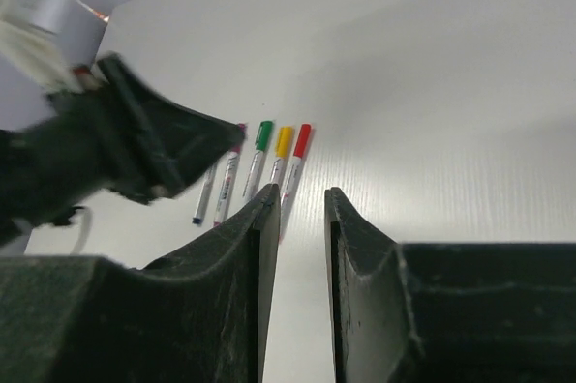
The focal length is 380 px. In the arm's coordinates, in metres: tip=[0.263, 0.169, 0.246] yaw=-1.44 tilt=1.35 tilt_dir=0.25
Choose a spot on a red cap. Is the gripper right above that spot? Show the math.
Red cap: pixel (304, 133)
Going straight down, the gripper lands at: (440, 267)
Error right in the picture ~ -0.137 m
Error up in the picture ~ 0.163 m
Picture right, in the arm's axes = (cos(yaw), sin(yaw)) = (cos(-1.44), sin(-1.44)) = (0.130, -0.991)
Picture up, in the arm's axes = (-sin(yaw), cos(yaw)) = (0.991, 0.130)
Move = error right * picture right + error up * picture up = -0.137 * (0.130, -0.991) + 0.163 * (0.991, 0.130) = (0.144, 0.157) m
Target = tip + move = (0.263, 0.169) + (0.144, 0.157) = (0.407, 0.326) m
Length of the move = sqrt(0.144**2 + 0.157**2) = 0.213 m
Lined up (within 0.02 m)? 0.213 >= 0.02, so no
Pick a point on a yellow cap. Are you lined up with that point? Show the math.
Yellow cap: pixel (285, 136)
Going straight down, the gripper lands at: (440, 267)
Error right in the picture ~ -0.164 m
Error up in the picture ~ 0.165 m
Picture right, in the arm's axes = (cos(yaw), sin(yaw)) = (cos(-1.44), sin(-1.44)) = (0.130, -0.991)
Picture up, in the arm's axes = (-sin(yaw), cos(yaw)) = (0.991, 0.130)
Move = error right * picture right + error up * picture up = -0.164 * (0.130, -0.991) + 0.165 * (0.991, 0.130) = (0.142, 0.184) m
Target = tip + move = (0.263, 0.169) + (0.142, 0.184) = (0.405, 0.353) m
Length of the move = sqrt(0.142**2 + 0.184**2) = 0.232 m
Lined up (within 0.02 m)? 0.232 >= 0.02, so no
